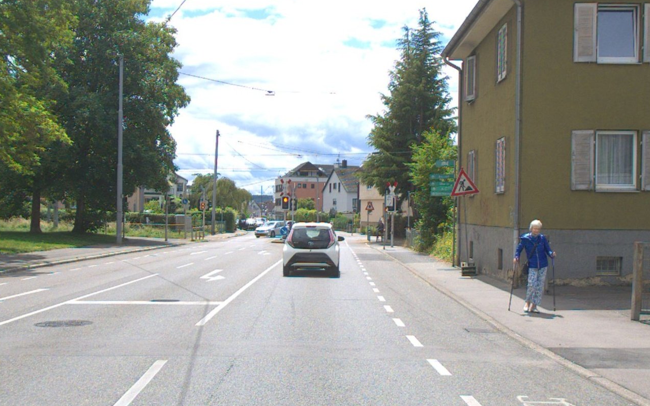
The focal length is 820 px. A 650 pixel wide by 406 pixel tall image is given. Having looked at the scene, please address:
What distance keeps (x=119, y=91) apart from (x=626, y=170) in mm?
34785

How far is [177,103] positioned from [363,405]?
50.0 metres

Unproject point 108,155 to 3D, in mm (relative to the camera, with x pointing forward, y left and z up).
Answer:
(47035, 12505, 2636)

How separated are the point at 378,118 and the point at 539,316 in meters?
56.4

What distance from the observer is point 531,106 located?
1884 cm

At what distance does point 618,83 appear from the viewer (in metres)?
18.9

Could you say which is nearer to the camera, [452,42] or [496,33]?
[496,33]

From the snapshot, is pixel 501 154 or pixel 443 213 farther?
pixel 443 213

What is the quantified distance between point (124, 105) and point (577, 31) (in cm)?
3343

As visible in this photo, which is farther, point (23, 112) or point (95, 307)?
point (23, 112)

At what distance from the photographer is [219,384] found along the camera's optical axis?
7.61 meters

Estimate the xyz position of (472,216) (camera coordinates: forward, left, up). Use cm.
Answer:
(2576, -459, -41)

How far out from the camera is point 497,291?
1830cm

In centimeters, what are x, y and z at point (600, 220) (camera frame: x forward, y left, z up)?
(1881, -625, -37)

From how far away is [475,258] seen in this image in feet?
82.3

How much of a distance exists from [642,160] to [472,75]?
7678mm

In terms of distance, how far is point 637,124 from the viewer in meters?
18.8

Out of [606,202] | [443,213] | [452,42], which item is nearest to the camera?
[606,202]

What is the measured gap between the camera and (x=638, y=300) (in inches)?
641

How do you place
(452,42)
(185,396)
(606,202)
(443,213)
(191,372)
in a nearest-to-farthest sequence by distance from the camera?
(185,396)
(191,372)
(606,202)
(452,42)
(443,213)

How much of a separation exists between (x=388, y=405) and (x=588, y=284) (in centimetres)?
1302

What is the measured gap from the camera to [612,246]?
18798 millimetres

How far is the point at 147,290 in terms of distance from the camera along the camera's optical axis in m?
18.0
